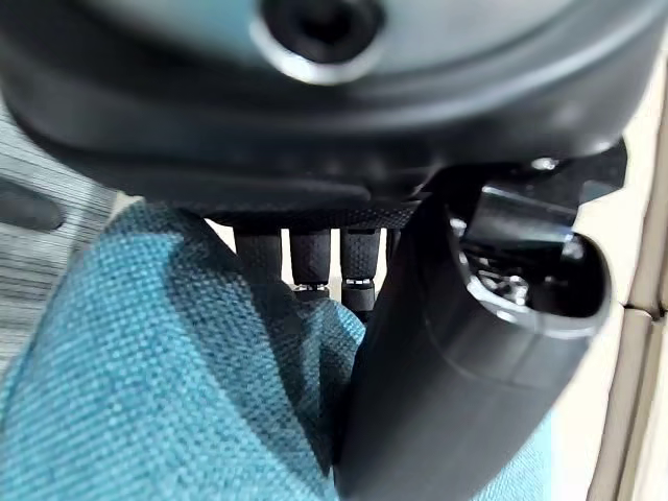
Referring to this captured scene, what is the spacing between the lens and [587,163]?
61 mm

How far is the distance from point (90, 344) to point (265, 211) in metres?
0.045

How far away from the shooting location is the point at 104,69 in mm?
43

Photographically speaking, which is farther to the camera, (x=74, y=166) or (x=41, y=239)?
(x=41, y=239)

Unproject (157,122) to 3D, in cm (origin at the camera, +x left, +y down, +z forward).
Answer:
(3.0, -2.2, 4.9)

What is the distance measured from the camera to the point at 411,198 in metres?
0.074

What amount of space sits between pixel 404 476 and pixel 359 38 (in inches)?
3.31

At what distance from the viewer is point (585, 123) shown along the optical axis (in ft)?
0.174

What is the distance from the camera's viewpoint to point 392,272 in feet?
0.227

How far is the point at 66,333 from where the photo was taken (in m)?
0.063

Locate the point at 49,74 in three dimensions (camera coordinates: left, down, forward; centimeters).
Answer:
(4.2, -2.6, 4.4)

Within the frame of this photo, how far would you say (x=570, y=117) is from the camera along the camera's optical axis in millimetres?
52

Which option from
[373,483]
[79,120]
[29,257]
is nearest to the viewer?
[79,120]

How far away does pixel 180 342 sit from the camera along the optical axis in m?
0.065

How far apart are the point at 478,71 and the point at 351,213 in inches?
1.72

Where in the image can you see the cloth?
(157, 396)

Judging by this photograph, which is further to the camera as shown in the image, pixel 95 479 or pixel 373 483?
pixel 373 483
